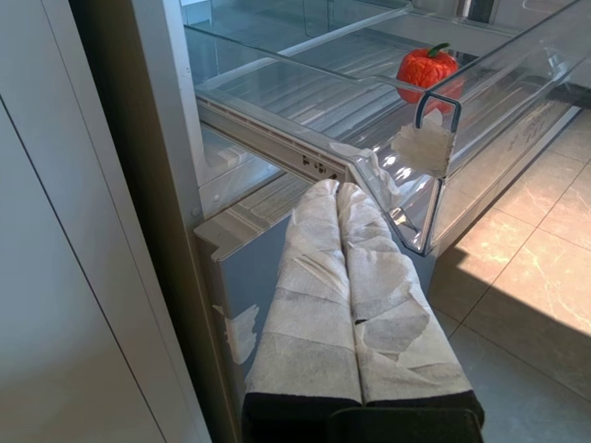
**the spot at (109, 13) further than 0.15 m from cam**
Yes.

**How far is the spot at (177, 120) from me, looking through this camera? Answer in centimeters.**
About 39.1 cm.

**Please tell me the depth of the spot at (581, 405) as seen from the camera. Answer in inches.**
About 44.7 in.

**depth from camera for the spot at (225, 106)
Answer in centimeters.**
About 42.7 cm.

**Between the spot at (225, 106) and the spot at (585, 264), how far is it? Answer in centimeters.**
About 151.9 cm.

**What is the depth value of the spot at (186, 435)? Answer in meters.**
About 0.699 m.

